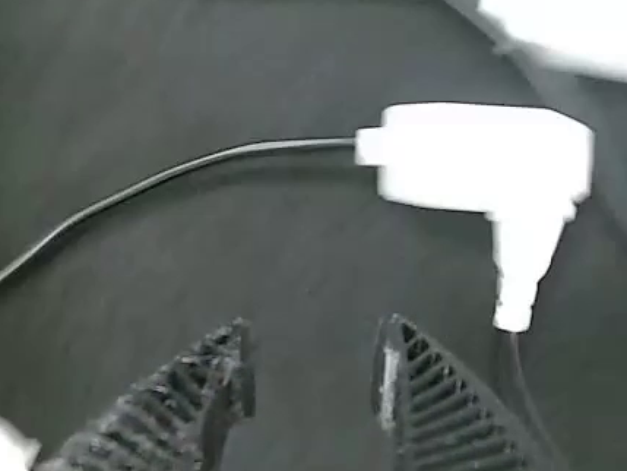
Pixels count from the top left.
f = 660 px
range to point column 70, row 234 (mm) ... 203
distance from camera to point column 149, row 347 (mm) ... 203
point column 174, row 343 range from camera (mm) ... 204
the white block seen at column 474, row 157–point column 323, row 38 distance (mm) ... 62
the white block seen at column 474, row 157 depth value (mm) ... 187
point column 573, row 470 z-depth (mm) ... 208
